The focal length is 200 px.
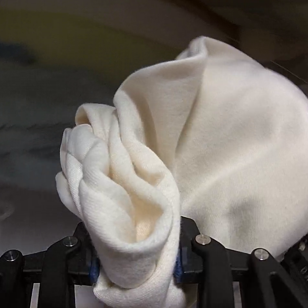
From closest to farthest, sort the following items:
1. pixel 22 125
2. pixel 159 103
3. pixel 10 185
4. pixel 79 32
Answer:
pixel 159 103 < pixel 10 185 < pixel 22 125 < pixel 79 32

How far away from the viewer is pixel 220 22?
1028mm

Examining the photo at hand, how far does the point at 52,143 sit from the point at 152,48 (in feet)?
2.617

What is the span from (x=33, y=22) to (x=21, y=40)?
11.4cm

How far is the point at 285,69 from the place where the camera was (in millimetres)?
741

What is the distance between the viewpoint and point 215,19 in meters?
1.007

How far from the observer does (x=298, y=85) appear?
68.9cm

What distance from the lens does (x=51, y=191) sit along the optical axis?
468 millimetres

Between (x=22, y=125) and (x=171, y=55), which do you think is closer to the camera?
(x=22, y=125)

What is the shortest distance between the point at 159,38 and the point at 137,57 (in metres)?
0.187

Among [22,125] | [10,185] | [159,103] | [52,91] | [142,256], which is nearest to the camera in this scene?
[142,256]

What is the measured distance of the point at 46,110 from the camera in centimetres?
59.6

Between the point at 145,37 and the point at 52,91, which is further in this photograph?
the point at 145,37

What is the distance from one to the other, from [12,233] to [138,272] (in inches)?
14.96

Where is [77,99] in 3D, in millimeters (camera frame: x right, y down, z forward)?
(-294, -213, 709)

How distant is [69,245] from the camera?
7.3 cm

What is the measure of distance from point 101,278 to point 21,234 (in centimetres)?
35.7

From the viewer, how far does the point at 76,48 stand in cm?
86.1

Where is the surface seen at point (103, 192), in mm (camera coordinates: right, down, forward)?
(-19, 14, 72)

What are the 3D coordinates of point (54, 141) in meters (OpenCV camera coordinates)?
(-0.333, -0.040, 0.605)

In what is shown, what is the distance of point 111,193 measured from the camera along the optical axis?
7.3cm

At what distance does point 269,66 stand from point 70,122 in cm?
97.1

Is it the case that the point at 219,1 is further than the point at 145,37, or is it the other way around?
the point at 145,37
